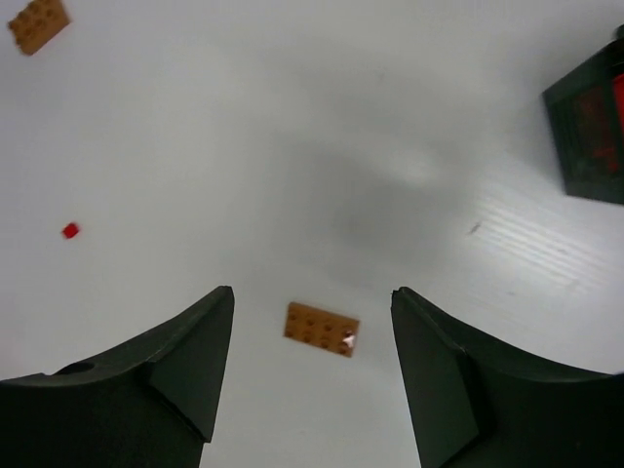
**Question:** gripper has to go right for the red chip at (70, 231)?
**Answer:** no

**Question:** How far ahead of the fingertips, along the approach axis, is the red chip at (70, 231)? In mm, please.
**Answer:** I'd say 193 mm.

